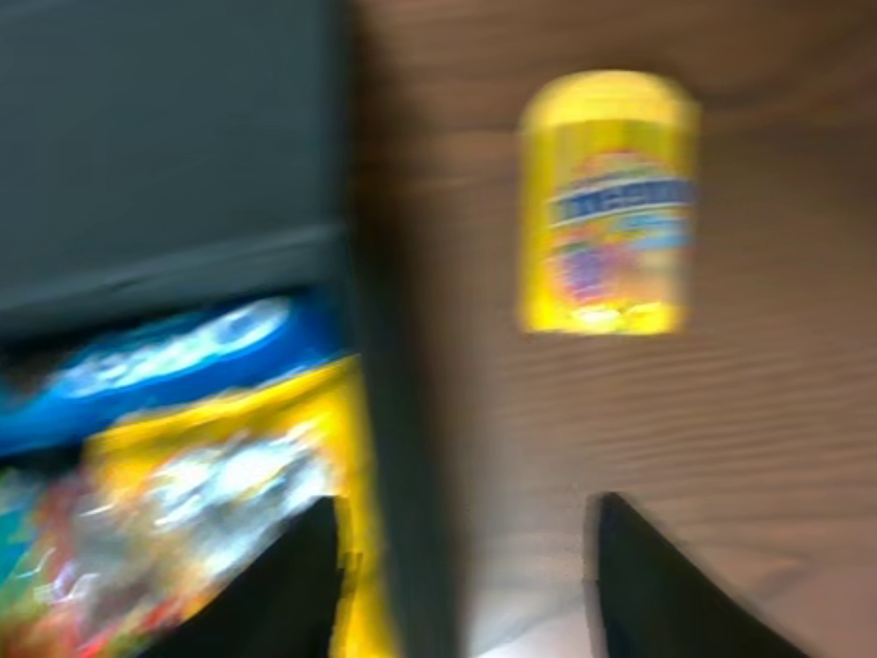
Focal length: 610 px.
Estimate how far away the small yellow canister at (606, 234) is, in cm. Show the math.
True span ~ 9.1 cm
Edges: (604, 332), (611, 71)
Span in pixels = sqrt((611 - 604)**2 + (332 - 71)**2) = 261 px
Depth = focal length * true span / span in pixels = 610 * 9.1 / 261 = 21.3 cm
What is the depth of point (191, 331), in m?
0.238
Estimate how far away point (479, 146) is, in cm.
26.9
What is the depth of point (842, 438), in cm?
24.6
